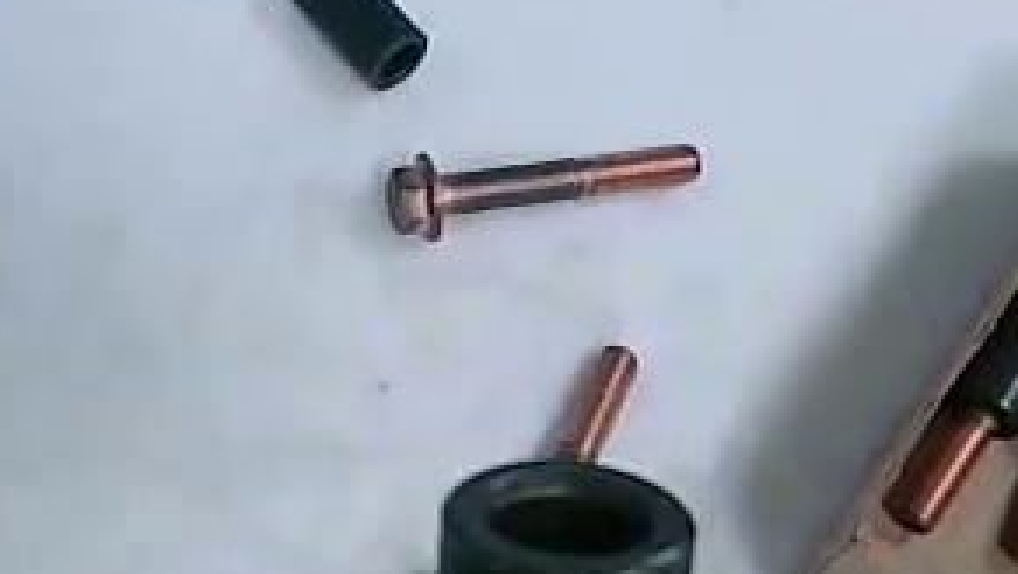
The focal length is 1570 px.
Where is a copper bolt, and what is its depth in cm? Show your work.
Location: (428, 197)
Endpoints: (386, 199), (669, 187)
Size in the image = sqrt((669 - 386)^2 + (199 - 187)^2) = 283 px
Actual size: about 6.5 cm
Distance = focal length * actual size / size in the image = 1570 * 6.5 / 283 = 36.1 cm
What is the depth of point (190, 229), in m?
0.355
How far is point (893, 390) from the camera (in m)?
0.353
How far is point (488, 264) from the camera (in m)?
0.357
